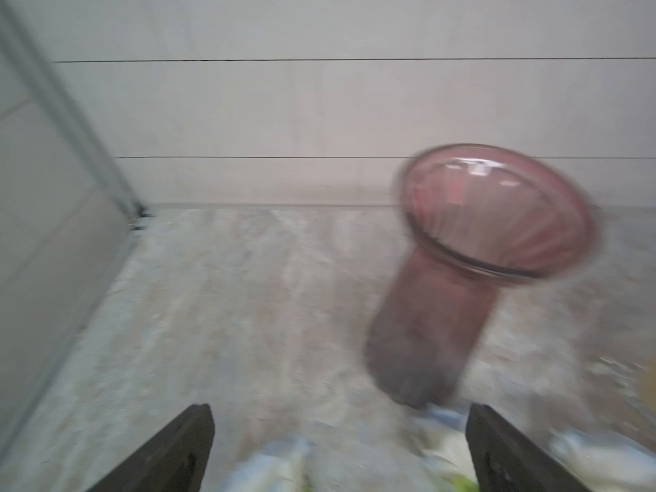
[request] How far away from the viewer does the point at (516, 340) sit? Tell me briefly.
[reply] Maybe 306 millimeters.
[request] What's the straight distance from the point at (436, 404) over to the point at (203, 332)? Tell me briefly.
[reply] Around 270 millimeters, point to point.
[request] Estimate how far the point at (72, 349) lies from the point at (36, 101) in the physical scene. Tell me briefly.
[reply] Approximately 280 millimeters.
[request] depth of the point at (203, 332)
Answer in a sentence.
[reply] It's 337 millimeters away.
[request] Am I right that the point at (36, 101) is closer to the camera than the point at (617, 443), or not? (yes/no)
[reply] No.
[request] camera to the point at (72, 349) longer than camera to the point at (436, 404)? (yes/no)
[reply] Yes.
[request] Depth reading at the point at (447, 127)? Tell me briefly.
[reply] About 392 millimeters from the camera.
